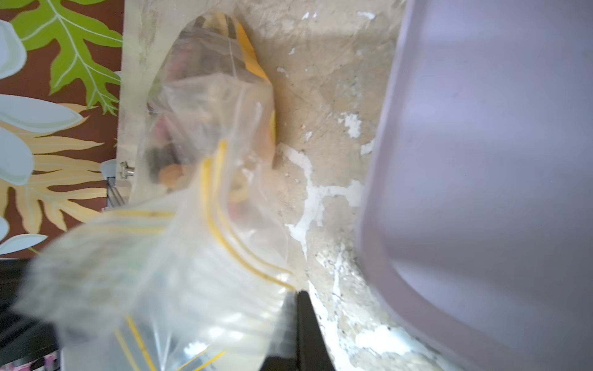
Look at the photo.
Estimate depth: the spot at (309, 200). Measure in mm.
133 mm
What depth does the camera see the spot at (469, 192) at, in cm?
8.0 cm
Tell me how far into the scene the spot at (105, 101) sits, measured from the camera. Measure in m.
0.453 m
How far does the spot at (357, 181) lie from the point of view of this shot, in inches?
4.4 in
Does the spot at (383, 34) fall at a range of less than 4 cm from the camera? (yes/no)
no
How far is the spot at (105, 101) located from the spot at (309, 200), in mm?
559 mm
